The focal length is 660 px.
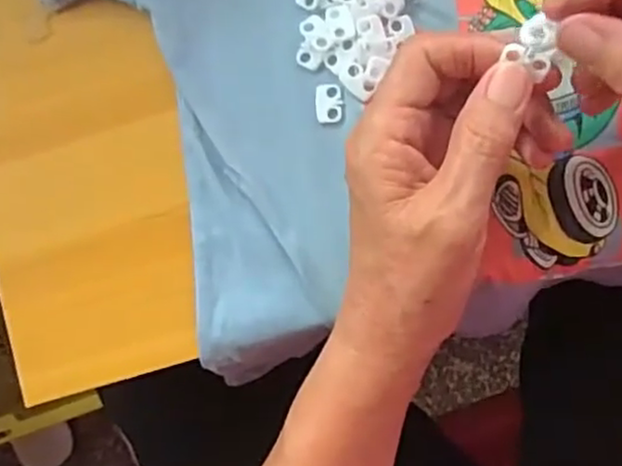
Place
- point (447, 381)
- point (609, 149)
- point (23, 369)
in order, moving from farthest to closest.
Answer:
point (447, 381)
point (23, 369)
point (609, 149)

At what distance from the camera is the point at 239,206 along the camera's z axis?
31.9 centimetres

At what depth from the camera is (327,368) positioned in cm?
27.5

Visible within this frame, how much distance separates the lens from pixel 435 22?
0.308 meters

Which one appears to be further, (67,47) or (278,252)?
(67,47)

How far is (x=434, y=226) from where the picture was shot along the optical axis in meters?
0.230

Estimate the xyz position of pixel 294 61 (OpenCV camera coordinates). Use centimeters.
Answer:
(-0.8, -8.3, 31.7)

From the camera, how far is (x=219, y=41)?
0.324m

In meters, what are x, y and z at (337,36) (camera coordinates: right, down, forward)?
(0.013, -0.093, 0.310)

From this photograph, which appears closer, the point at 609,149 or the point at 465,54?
the point at 465,54

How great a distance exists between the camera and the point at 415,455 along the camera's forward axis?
0.471 metres

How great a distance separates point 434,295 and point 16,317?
215 mm

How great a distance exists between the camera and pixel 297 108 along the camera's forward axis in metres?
0.316

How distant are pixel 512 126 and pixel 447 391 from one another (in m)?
0.641

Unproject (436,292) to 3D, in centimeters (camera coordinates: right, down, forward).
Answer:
(4.7, 2.2, 24.2)

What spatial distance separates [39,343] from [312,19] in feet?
0.683

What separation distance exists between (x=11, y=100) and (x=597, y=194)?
290 millimetres

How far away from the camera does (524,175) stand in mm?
296

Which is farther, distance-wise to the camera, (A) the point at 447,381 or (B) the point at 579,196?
(A) the point at 447,381

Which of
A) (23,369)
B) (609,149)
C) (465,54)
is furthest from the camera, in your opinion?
(23,369)

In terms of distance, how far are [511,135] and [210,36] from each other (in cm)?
16.5

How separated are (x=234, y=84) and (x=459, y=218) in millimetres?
146

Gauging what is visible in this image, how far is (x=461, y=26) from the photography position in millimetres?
305
